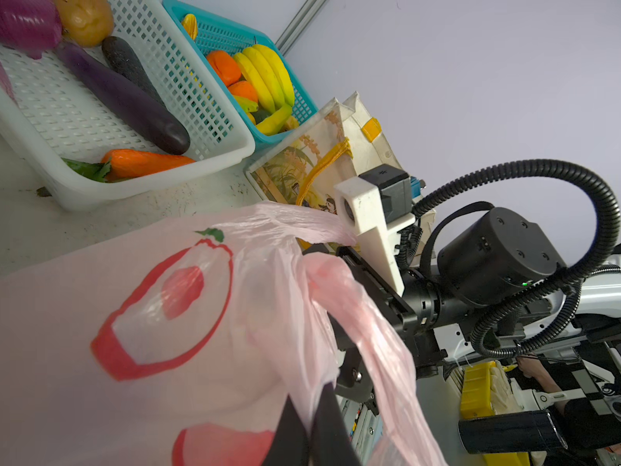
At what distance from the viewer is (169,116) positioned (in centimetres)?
37.0

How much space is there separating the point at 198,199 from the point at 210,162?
0.116 meters

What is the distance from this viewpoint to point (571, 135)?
56.0cm

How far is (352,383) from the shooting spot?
18.3cm

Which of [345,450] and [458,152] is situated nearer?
[345,450]

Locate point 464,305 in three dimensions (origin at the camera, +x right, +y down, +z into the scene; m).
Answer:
(0.140, 0.061, 0.237)

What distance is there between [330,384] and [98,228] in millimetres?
327

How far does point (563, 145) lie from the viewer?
571mm

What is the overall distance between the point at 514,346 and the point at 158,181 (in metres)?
0.379

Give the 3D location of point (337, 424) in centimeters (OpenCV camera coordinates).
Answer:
(0.7, 4.5, 6.7)

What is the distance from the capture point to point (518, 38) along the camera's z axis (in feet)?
1.813

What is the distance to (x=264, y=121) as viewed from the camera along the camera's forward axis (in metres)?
0.507

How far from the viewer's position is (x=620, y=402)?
628 millimetres

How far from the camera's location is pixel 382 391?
100 mm

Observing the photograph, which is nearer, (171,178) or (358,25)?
(171,178)

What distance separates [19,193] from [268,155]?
1.103 feet

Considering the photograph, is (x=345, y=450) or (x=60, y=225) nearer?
(x=345, y=450)
